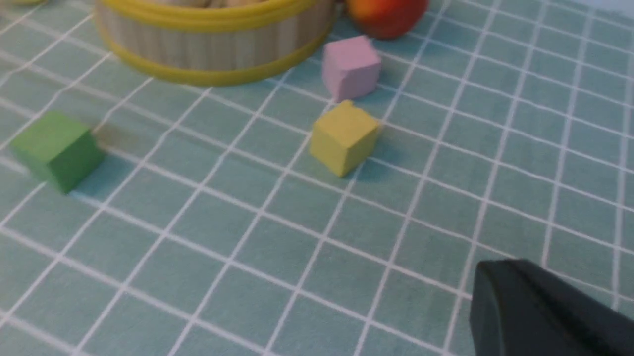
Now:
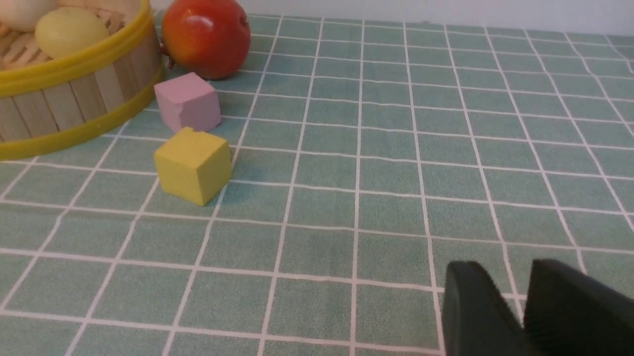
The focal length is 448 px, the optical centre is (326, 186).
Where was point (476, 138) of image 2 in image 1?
[626, 172]
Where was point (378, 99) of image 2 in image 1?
[535, 98]
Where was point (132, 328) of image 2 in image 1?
[267, 276]
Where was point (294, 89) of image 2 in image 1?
[452, 66]
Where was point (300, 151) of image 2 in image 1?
[440, 141]
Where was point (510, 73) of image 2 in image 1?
out of view
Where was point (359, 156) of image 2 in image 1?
[498, 162]
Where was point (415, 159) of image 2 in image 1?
[554, 180]
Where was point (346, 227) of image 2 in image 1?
[465, 236]
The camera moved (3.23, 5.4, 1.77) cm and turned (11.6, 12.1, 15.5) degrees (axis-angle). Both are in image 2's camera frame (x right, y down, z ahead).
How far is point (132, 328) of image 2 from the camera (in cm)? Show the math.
In image 1: (267, 276)
Lens distortion: small
Without the rotation = (267, 276) rotated by (-11.6, -12.1, -15.5) degrees = (203, 410)
Parallax in y = 410 - 328 = 82 px
Pixels from centre = 410 - 186 = 224 px
Depth = (focal length * move down - pixels from centre * move ahead) / parallax = (448 * 5.4 - 224 * 1.77) / 82 = (2419.2 - 396.48) / 82 = 2022.72 / 82 = 24.7 cm
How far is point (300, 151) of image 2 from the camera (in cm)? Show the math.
In image 1: (440, 141)
Lens distortion: small
Without the rotation = (440, 141) rotated by (-11.6, -12.1, -15.5) degrees = (340, 216)
Parallax in y = 216 - 151 = 65 px
Pixels from centre = 216 - 186 = 30 px
Depth = (focal length * move down - pixels from centre * move ahead) / parallax = (448 * 5.4 - 30 * 1.77) / 65 = (2419.2 - 53.1) / 65 = 2366.1 / 65 = 36.4 cm
